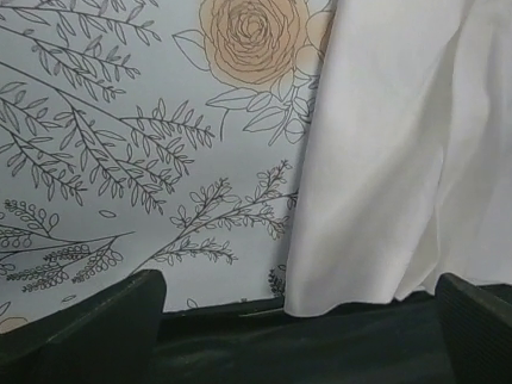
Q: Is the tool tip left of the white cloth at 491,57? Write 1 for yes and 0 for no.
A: 1
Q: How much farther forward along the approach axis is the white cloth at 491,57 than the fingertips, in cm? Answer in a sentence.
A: The approach-axis offset between the TCP and the white cloth at 491,57 is 10.7 centimetres.
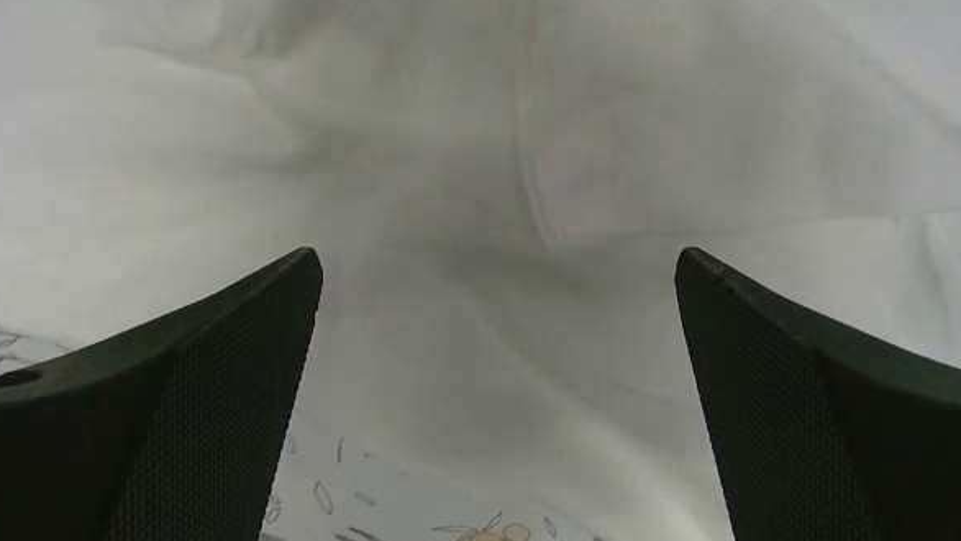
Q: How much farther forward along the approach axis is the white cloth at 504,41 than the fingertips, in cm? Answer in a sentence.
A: The approach-axis offset between the TCP and the white cloth at 504,41 is 4.8 centimetres.
